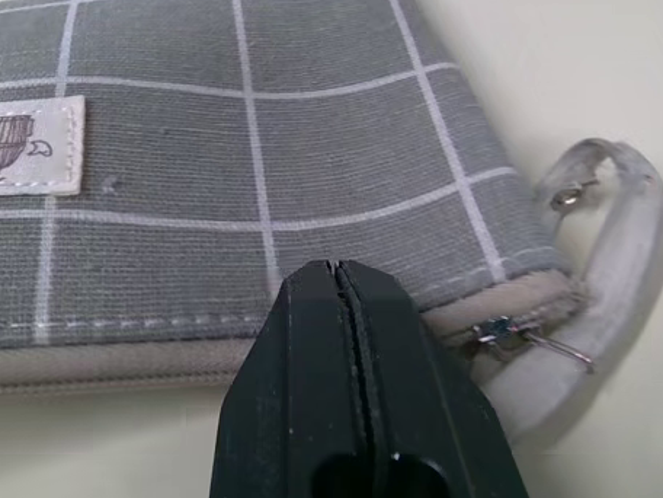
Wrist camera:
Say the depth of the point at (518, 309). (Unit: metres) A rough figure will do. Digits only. 0.09
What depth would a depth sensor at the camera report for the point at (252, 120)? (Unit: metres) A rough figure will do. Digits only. 0.11
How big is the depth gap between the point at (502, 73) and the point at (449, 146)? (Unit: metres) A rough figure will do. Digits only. 0.03
